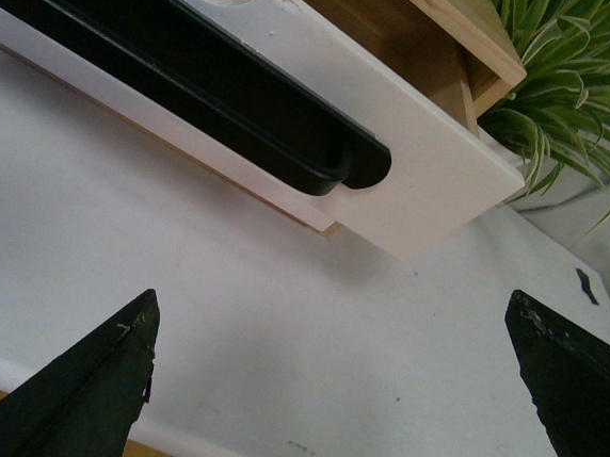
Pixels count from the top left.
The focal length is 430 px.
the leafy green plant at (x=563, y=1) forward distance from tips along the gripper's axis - 36cm
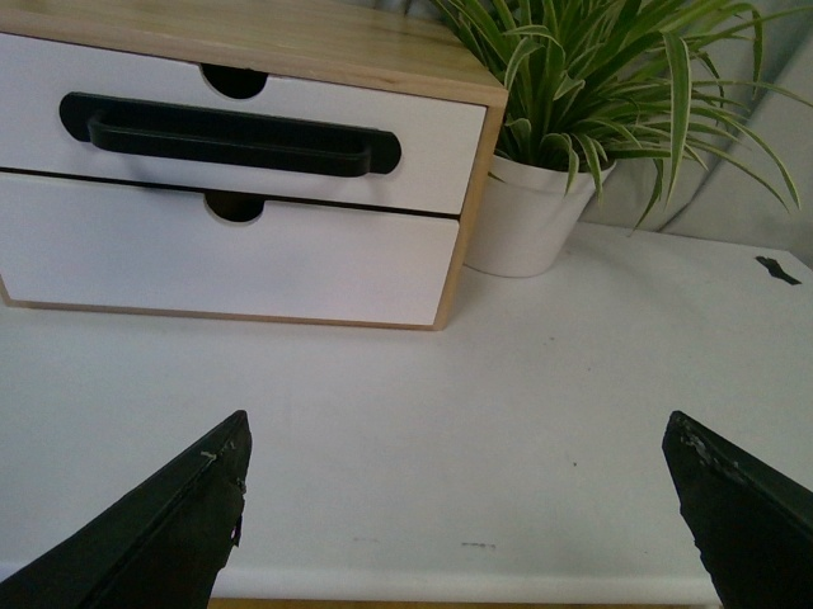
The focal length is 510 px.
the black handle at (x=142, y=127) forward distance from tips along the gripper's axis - 23cm
